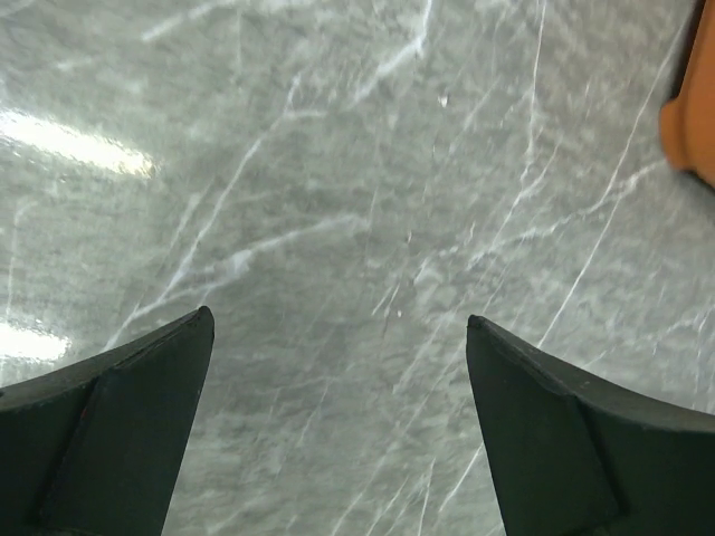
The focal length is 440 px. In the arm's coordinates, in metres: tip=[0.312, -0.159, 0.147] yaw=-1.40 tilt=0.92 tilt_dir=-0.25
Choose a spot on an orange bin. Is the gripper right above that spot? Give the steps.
Orange bin: at (695, 112)
Going straight down, the gripper lands at: (244, 284)
Offset right in the picture: about 0.399 m
Offset up in the picture: about 0.150 m
Picture right, in the arm's axes = (cos(yaw), sin(yaw)) = (cos(-1.40), sin(-1.40)) = (0.170, -0.985)
Picture up, in the arm's axes = (-sin(yaw), cos(yaw)) = (0.985, 0.170)
Move = offset right * picture right + offset up * picture up = 0.399 * (0.170, -0.985) + 0.150 * (0.985, 0.170) = (0.216, -0.368) m
Goal = tip + move = (0.312, -0.159) + (0.216, -0.368) = (0.528, -0.527) m
Distance to move = sqrt(0.216^2 + (-0.368)^2) = 0.427 m
Lined up (within 0.02 m)? 0.427 >= 0.02, so no
